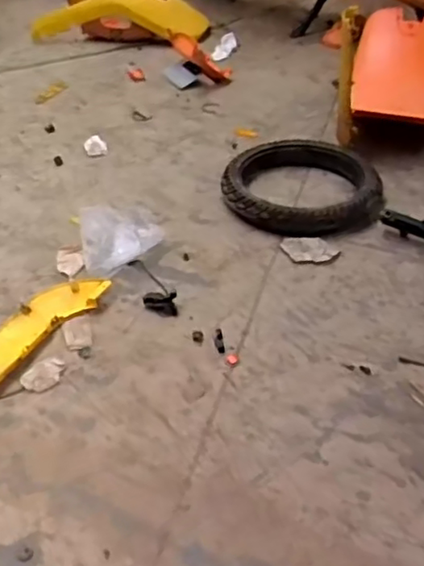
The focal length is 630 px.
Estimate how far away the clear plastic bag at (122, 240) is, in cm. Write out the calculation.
Endpoints: (79, 233), (165, 233)
Actual span ≈ 19.2 cm
Span in pixels = 165 - 79 = 86 px
Distance from the camera = focal length × actual span / span in pixels = 630 × 19.2 / 86 = 140.7 cm
